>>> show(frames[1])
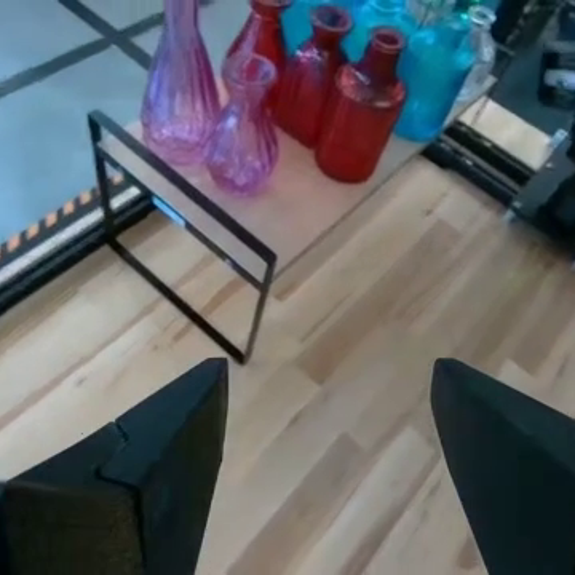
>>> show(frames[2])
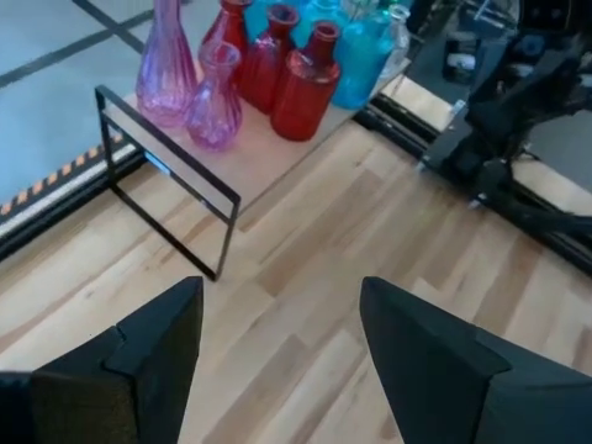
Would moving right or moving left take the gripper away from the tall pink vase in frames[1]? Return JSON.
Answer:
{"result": "right"}
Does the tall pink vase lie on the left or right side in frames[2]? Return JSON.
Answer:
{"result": "left"}
